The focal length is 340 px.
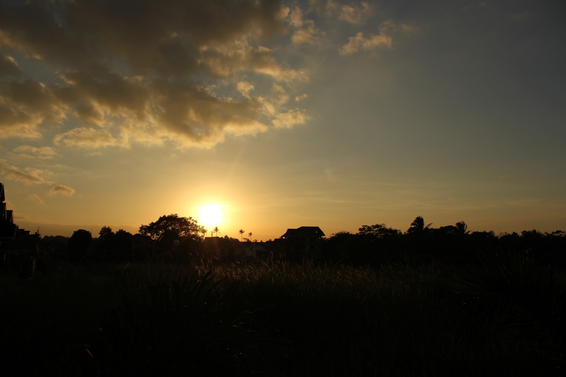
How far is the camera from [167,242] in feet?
164

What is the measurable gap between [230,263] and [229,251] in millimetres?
52613

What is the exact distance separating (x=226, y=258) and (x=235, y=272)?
5.84m

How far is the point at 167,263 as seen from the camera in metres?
17.1

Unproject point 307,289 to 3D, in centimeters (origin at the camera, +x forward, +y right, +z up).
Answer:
(672, 48, -201)

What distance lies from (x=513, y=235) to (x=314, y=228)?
163 ft

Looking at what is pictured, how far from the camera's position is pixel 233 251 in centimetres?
5488

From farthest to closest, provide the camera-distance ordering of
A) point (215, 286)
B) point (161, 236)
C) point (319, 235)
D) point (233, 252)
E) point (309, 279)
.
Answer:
1. point (319, 235)
2. point (233, 252)
3. point (161, 236)
4. point (309, 279)
5. point (215, 286)

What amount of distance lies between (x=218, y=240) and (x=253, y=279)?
5603 cm

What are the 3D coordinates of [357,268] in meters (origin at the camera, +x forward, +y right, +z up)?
(11.47, 2.54, -2.73)

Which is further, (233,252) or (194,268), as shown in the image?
(233,252)

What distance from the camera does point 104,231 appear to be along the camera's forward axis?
70750mm

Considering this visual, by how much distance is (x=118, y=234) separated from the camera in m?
47.7

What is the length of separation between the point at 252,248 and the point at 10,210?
148 ft

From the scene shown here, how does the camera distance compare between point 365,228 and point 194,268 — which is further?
point 365,228

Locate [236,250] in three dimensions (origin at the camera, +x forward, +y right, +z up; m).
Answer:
(73.25, -10.02, -13.54)

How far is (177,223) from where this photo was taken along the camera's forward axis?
221 ft

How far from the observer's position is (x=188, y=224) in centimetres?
6850

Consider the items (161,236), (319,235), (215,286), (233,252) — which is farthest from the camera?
(319,235)

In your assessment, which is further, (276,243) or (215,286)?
(276,243)

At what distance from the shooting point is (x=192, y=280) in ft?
7.64

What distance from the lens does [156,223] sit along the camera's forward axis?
224ft

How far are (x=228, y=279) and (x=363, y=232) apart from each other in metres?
31.8
